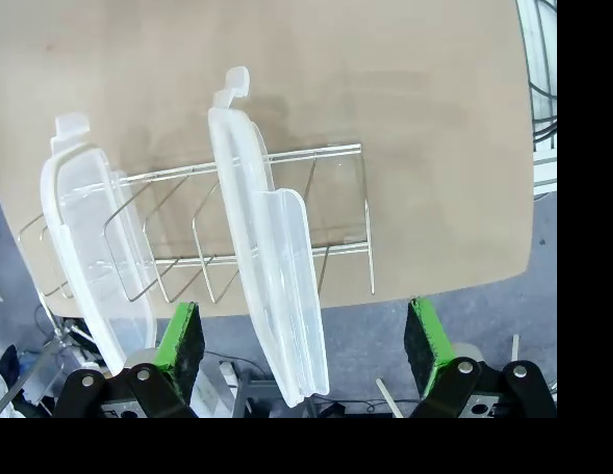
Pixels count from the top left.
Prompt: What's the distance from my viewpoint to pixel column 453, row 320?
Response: 136.2 cm

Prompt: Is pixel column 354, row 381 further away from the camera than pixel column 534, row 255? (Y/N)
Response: Y

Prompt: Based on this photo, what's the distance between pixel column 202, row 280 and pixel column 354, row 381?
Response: 146.4 cm

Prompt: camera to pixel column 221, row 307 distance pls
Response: 39.0 cm

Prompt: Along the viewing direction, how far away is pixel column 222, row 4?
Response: 27.3 cm

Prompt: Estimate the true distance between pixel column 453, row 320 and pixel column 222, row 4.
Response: 145.8 cm

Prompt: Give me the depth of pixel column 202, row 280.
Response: 38.0 cm

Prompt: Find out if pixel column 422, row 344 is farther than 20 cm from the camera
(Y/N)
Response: N

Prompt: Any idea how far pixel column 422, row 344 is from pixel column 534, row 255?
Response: 143.3 cm

